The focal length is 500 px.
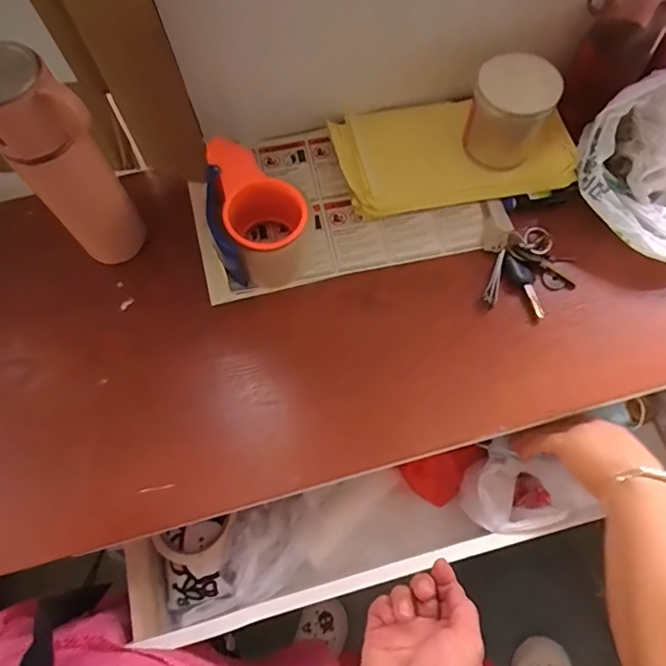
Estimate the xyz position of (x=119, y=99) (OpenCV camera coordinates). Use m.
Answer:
(-0.198, -0.217, 0.467)

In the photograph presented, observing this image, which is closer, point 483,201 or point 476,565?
point 483,201

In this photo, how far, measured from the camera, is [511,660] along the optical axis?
3.413 feet

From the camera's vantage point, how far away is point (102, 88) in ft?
1.446

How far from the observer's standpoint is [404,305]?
0.497 meters

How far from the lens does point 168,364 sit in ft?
1.602

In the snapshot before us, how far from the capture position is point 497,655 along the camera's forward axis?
1061 millimetres

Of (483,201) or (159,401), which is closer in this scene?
(159,401)

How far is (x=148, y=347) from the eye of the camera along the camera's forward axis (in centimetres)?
49.7

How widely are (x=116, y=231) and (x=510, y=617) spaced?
42.58 inches

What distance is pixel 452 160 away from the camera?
0.536 meters

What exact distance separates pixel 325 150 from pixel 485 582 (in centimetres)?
100.0

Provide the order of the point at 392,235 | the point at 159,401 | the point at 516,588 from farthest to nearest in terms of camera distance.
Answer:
the point at 516,588, the point at 392,235, the point at 159,401

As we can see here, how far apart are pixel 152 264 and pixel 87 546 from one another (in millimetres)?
265

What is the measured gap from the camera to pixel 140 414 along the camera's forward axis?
0.474m

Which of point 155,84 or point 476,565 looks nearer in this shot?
point 155,84

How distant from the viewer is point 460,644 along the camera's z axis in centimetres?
32.1

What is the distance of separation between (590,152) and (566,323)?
0.167 metres

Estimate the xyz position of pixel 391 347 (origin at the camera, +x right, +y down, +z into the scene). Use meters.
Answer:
(0.057, 0.014, 0.484)

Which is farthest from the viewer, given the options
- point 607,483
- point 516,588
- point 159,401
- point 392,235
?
point 516,588

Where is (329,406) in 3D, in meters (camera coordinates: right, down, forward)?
(-0.003, 0.069, 0.468)

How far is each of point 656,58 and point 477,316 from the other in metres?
0.320

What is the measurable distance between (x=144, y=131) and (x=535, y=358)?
49.8 centimetres
